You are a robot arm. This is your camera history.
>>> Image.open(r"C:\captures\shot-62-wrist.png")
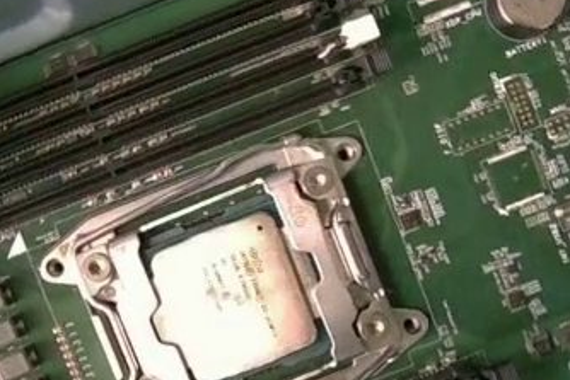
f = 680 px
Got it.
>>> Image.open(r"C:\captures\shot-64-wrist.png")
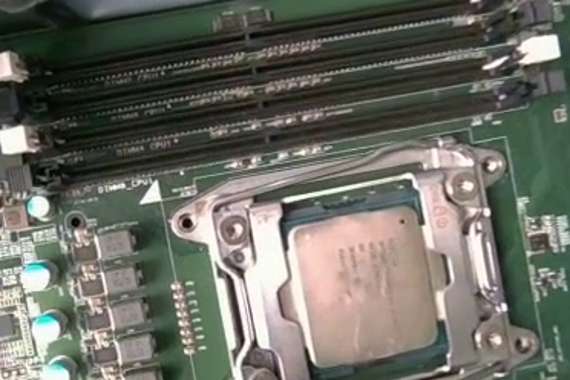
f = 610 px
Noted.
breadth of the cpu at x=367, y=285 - 4.1 cm
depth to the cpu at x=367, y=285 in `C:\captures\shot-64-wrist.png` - 17.8 cm
